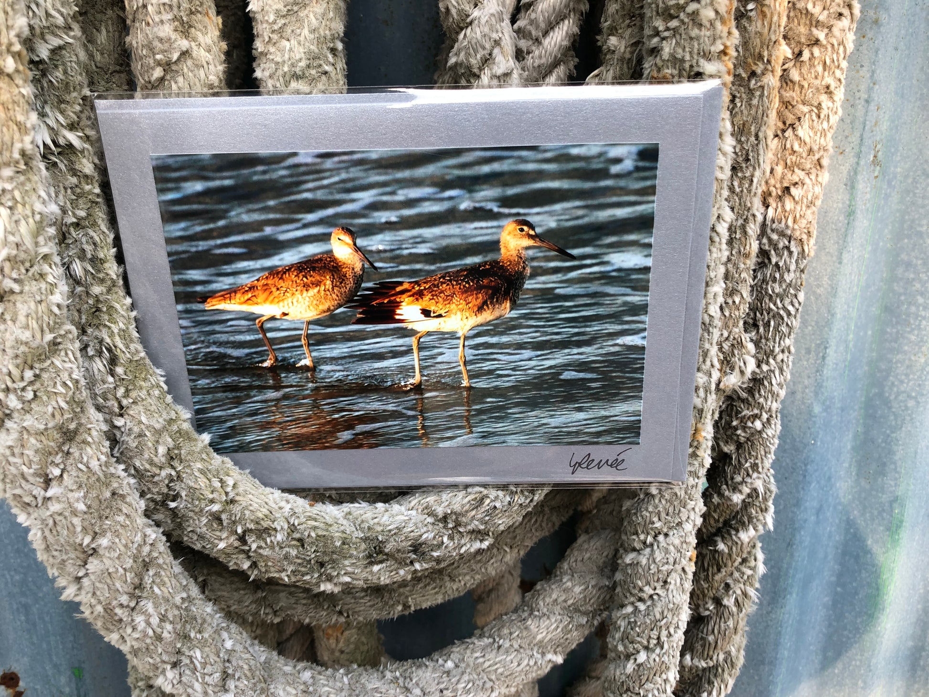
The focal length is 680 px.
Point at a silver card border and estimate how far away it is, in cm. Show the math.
Pixel: (429, 131)
Edge pixels: (113, 191), (703, 284)
Apparent size = √((703 - 113)² + (284 - 191)²) = 597 px
Physical size ≈ 17.5 cm
Depth = focal length · physical size / apparent size = 680 · 17.5 / 597 = 19.9 cm
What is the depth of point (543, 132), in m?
0.199
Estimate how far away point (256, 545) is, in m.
0.215
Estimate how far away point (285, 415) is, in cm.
22.4
